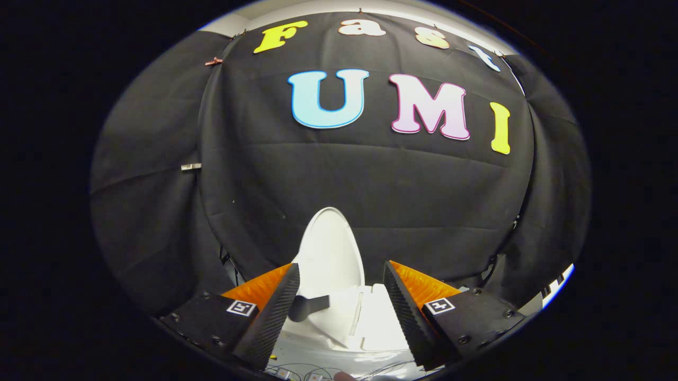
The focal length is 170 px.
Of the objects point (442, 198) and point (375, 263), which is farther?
point (375, 263)

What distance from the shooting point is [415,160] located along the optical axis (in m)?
0.646

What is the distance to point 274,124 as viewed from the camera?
630 mm

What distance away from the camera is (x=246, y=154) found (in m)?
0.676

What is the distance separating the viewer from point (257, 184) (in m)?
0.728

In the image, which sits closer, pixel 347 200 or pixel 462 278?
pixel 347 200

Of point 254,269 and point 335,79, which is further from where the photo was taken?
point 254,269

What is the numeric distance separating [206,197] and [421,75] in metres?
1.235

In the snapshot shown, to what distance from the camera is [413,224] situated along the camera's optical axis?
734mm

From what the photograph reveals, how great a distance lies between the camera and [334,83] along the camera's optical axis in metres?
0.559

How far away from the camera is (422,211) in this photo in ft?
2.332

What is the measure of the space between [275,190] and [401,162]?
1.810ft

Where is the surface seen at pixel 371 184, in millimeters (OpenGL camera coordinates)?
(113, 62, -694)

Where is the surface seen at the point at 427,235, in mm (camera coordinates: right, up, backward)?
(400, -206, -747)

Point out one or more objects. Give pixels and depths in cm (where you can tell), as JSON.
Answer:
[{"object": "black cloth wall", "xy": [370, 179], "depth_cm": 68.8}, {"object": "toilet lid", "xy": [330, 248]}]

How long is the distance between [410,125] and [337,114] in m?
0.293

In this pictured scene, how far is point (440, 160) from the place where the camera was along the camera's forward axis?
0.631 metres

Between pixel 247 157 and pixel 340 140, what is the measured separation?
0.428 metres
